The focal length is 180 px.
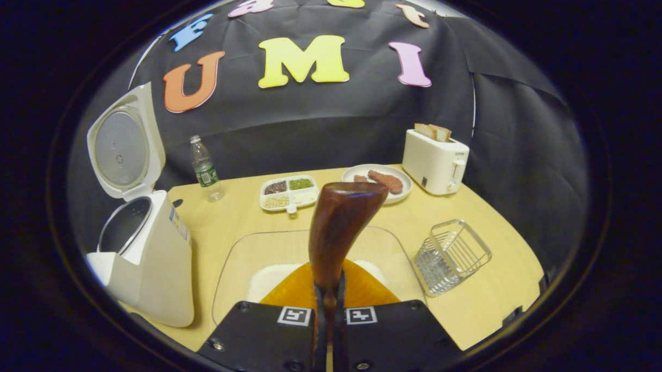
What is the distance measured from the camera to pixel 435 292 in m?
0.176

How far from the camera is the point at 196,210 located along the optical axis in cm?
41.0

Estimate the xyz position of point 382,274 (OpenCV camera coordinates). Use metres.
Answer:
(0.085, 0.161, 0.240)

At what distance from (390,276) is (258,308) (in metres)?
0.239

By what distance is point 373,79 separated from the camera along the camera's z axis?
0.576 metres

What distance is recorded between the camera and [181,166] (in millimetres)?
527

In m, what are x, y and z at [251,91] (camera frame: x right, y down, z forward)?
(-0.299, -0.412, 0.521)

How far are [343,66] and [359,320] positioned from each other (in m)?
0.784

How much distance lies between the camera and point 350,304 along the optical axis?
0.073 meters

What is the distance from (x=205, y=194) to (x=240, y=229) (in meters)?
0.220

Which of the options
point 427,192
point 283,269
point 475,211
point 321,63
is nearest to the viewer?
point 283,269

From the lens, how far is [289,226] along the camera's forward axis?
0.361 metres

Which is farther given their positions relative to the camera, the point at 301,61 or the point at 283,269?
the point at 301,61

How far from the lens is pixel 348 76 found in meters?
0.563

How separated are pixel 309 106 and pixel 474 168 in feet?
3.166

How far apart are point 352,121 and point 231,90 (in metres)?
0.510

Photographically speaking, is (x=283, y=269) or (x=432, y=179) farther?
(x=432, y=179)

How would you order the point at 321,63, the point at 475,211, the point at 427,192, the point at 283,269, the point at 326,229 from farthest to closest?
the point at 321,63 → the point at 427,192 → the point at 475,211 → the point at 283,269 → the point at 326,229

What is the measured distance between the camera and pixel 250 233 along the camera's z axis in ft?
1.104

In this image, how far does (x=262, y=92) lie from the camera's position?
534 mm

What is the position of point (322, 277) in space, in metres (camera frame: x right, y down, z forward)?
(-0.005, 0.063, 0.092)

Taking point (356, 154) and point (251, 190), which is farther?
point (356, 154)

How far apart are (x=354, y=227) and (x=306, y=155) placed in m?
0.634
